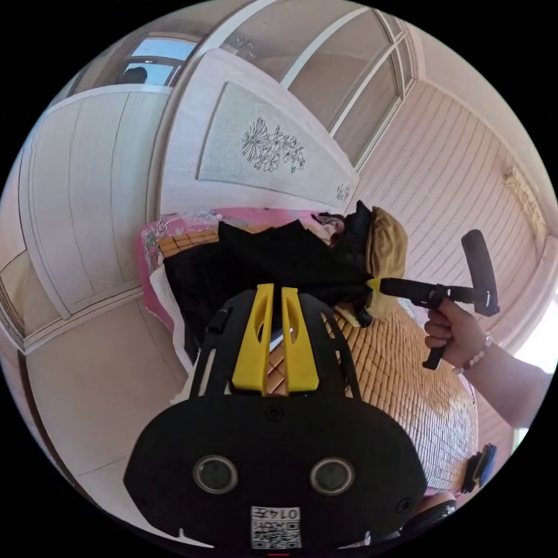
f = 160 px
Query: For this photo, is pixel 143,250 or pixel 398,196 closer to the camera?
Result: pixel 143,250
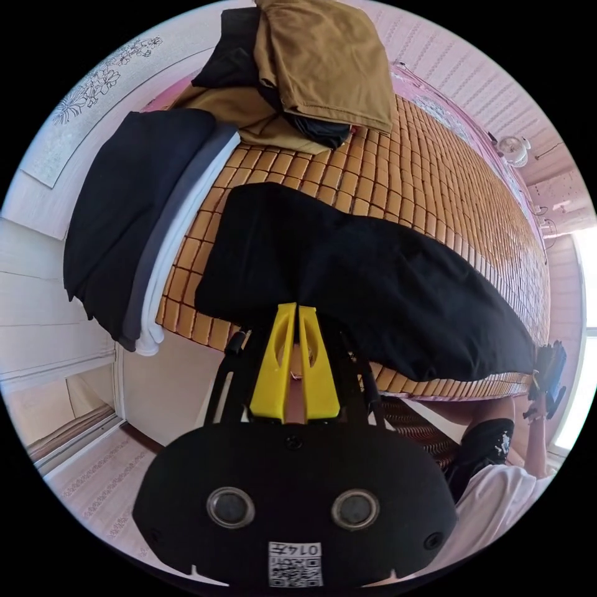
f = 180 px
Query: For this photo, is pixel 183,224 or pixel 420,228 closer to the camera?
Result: pixel 183,224
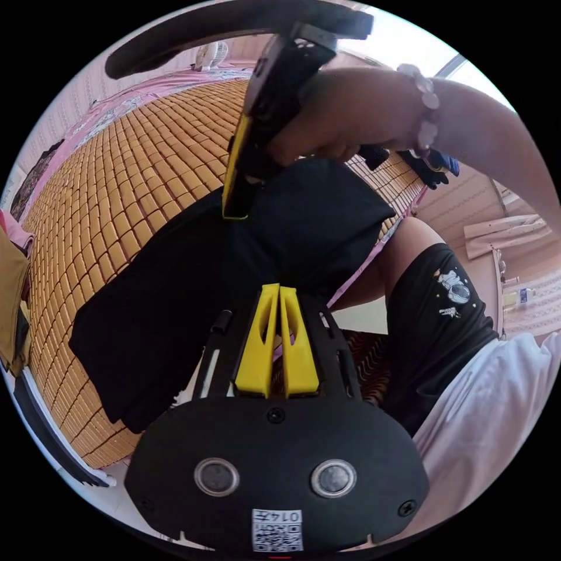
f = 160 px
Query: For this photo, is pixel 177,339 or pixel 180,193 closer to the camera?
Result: pixel 177,339
